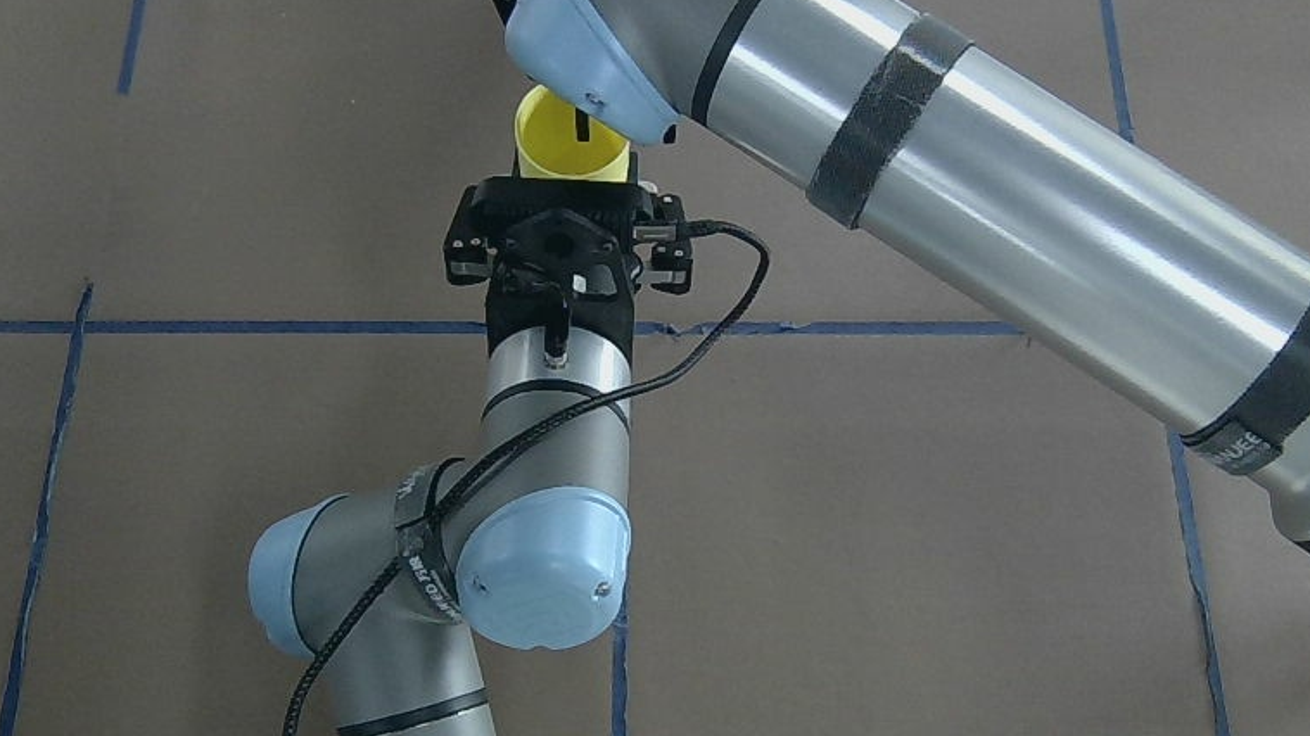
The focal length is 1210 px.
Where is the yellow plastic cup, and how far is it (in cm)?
(550, 147), 73.9 cm
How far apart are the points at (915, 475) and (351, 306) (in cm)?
43.1
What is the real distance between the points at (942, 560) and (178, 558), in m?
0.526
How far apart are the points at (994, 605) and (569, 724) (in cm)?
29.9
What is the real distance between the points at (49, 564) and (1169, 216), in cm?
73.6
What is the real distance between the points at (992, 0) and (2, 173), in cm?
81.1
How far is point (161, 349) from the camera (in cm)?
88.9
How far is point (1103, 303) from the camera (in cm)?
41.4
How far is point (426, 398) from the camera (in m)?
0.880
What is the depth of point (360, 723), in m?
0.576
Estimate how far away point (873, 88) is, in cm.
41.8
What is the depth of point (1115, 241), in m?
0.411
